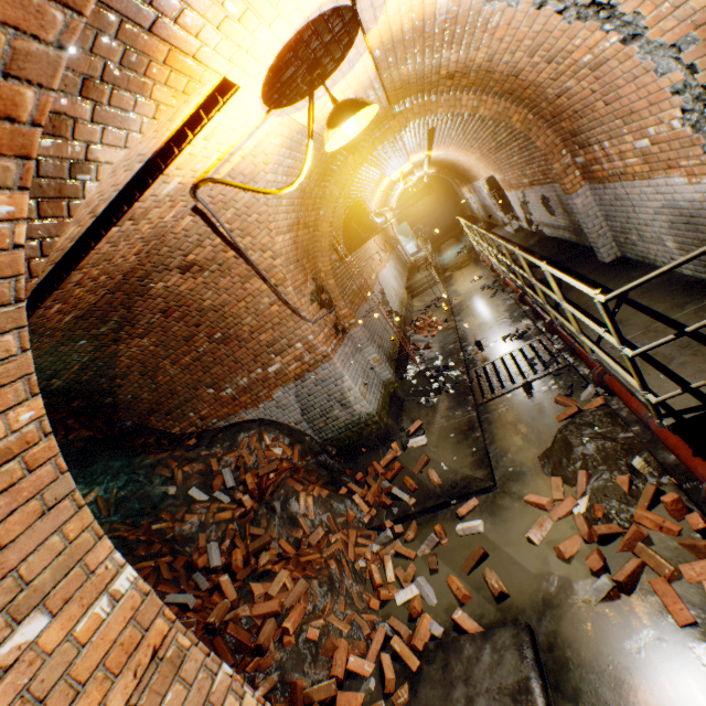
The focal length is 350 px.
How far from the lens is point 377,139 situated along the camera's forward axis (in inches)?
222

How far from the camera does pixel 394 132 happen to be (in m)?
5.57

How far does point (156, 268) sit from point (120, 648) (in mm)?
3946

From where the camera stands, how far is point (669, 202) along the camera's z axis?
12.4ft

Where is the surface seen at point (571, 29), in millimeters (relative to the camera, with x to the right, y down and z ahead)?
(1817, -2687, 2930)

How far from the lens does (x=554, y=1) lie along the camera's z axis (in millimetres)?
2660

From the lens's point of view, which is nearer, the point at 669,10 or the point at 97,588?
the point at 97,588

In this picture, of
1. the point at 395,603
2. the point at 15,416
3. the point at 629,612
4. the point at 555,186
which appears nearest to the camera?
the point at 15,416

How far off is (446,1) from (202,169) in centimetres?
231

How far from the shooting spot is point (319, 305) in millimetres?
6133

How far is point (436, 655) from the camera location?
10.7ft

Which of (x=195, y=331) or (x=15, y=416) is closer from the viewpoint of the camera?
(x=15, y=416)

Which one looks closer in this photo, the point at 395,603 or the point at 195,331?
the point at 395,603

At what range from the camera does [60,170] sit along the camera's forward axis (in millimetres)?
1654

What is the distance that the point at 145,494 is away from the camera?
5.47 meters

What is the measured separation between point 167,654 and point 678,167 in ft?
17.2

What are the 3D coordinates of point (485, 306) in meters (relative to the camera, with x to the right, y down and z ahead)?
(3.92, -1.38, 10.40)

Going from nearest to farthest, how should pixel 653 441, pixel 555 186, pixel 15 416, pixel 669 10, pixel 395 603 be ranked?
pixel 15 416 → pixel 669 10 → pixel 653 441 → pixel 395 603 → pixel 555 186

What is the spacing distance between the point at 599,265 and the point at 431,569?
5.39 meters

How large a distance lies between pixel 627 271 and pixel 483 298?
595cm

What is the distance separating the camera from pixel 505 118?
207 inches

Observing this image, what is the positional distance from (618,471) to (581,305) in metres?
2.45

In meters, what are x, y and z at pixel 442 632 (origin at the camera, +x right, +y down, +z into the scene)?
(0.90, 2.79, 3.53)
